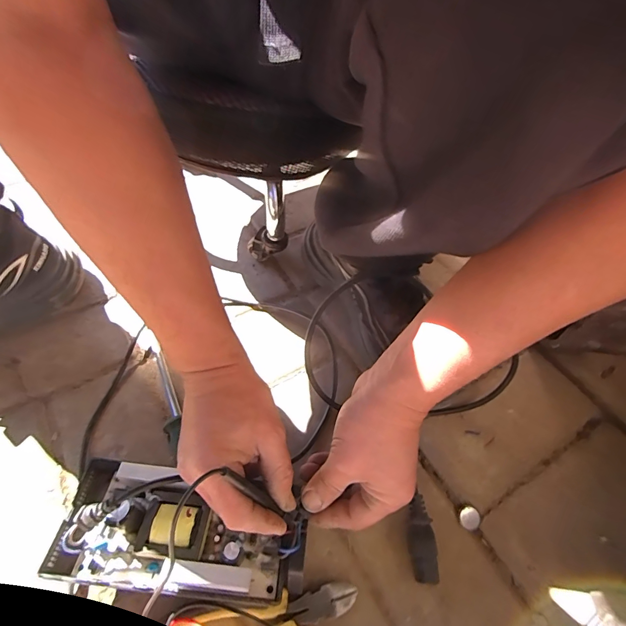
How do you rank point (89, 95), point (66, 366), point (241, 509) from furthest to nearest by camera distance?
1. point (66, 366)
2. point (241, 509)
3. point (89, 95)

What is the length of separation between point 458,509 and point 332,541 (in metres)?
0.12

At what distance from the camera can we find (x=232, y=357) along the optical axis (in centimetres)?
27.1

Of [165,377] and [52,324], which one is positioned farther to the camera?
[52,324]

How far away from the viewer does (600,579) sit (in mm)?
277

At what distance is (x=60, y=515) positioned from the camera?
0.32 meters

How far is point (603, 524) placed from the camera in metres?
0.33

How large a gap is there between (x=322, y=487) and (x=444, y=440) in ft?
0.48

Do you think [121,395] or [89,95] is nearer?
[89,95]

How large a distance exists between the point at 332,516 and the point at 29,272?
1.283ft

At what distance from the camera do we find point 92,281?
462mm

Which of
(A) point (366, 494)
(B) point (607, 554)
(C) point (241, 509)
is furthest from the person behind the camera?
(B) point (607, 554)

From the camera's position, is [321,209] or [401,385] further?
[321,209]

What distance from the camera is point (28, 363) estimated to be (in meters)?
0.40

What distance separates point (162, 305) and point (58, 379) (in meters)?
0.23

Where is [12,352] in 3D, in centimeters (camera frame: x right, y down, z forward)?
(-32.2, 4.2, 40.3)

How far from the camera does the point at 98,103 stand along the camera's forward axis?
0.20m

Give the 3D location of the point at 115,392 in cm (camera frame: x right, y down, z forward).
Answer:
(-20.4, 8.2, 38.8)

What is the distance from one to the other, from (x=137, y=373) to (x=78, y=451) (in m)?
0.09

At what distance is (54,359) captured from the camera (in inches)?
15.95

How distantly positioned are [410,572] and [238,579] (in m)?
0.14

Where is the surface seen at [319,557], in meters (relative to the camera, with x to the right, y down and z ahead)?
(0.006, 0.204, 0.314)

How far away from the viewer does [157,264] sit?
9.42 inches
